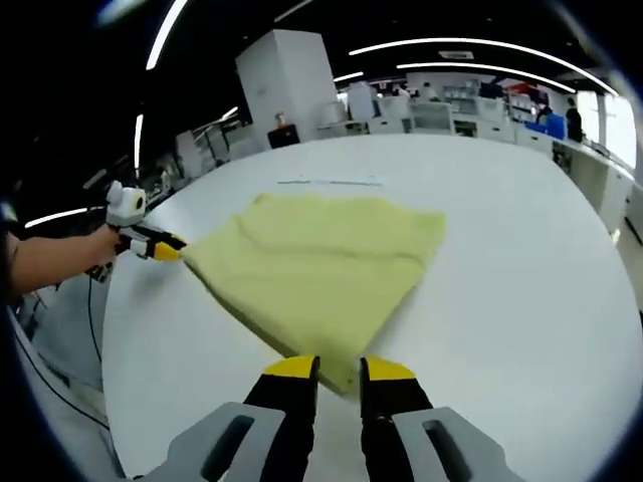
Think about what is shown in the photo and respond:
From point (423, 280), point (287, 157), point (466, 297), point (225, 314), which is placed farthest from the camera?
point (287, 157)

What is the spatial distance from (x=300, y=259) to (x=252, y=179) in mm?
552

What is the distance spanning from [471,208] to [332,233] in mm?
190

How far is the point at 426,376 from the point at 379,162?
469 millimetres

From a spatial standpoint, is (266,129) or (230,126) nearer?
(266,129)

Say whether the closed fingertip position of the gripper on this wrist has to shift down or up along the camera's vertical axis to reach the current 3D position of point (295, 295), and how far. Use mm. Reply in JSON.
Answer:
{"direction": "up", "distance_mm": 22}

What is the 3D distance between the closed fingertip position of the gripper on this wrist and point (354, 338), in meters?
0.005

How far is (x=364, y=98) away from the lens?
6.099 ft

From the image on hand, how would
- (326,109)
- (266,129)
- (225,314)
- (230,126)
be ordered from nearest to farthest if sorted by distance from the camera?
(225,314) → (326,109) → (266,129) → (230,126)

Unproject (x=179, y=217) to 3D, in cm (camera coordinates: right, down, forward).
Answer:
(-52.9, -13.5, 59.5)

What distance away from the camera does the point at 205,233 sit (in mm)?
383

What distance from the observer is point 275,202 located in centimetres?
38.6

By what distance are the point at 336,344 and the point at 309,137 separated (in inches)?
116.60

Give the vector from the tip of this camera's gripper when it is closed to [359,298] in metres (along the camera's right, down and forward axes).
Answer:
(0.010, -0.023, 0.032)

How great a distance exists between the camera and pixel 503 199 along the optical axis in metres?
0.235

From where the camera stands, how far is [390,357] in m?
0.125

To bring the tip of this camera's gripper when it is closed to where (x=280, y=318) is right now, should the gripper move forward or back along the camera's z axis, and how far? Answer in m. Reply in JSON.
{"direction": "forward", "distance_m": 0.031}

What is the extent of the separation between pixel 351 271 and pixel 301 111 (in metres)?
2.937

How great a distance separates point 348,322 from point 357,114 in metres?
2.525

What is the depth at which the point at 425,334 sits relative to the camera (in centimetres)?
13.0

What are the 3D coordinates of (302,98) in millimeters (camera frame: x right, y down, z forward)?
(-389, -2129, 2294)

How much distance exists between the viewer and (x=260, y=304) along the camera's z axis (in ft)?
0.576

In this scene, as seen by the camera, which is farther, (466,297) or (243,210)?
(243,210)

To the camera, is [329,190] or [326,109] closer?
[329,190]

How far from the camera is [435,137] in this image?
632 millimetres

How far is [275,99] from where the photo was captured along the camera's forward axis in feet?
7.686

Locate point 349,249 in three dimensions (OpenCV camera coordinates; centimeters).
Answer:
(1.8, -0.7, 21.6)
